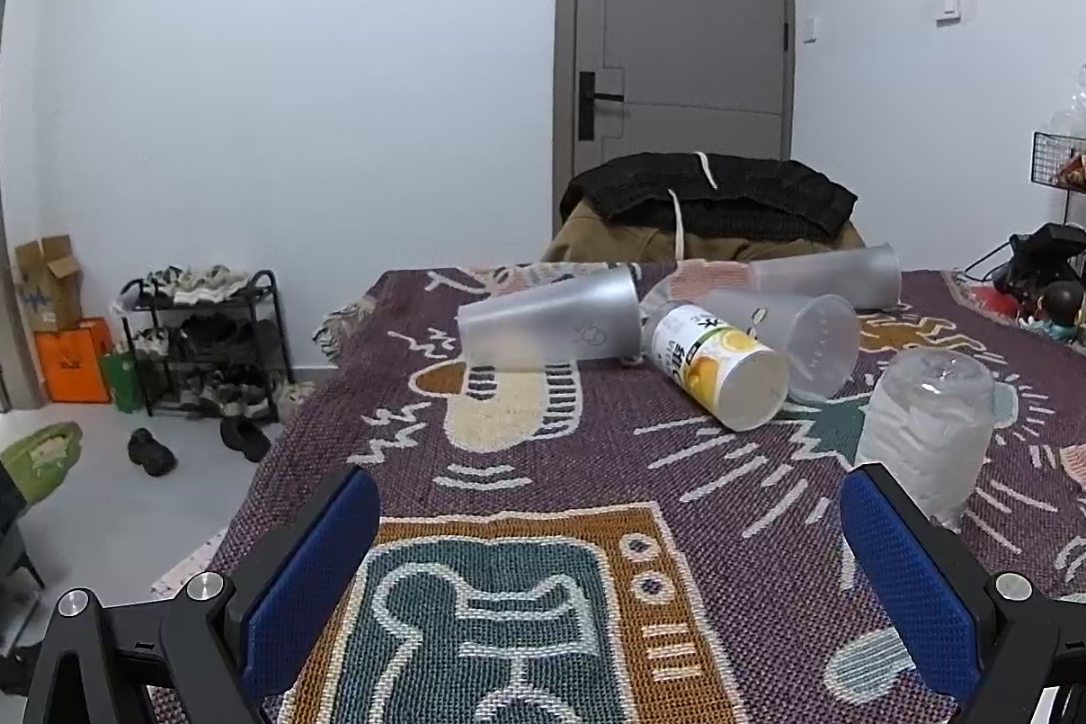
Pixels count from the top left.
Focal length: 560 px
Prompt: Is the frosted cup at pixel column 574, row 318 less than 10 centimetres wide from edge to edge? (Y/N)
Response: Y

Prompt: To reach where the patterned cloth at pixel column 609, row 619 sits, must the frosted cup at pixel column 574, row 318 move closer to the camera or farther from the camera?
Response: closer

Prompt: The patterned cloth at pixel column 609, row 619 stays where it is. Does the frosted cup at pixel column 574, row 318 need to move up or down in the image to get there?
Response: down

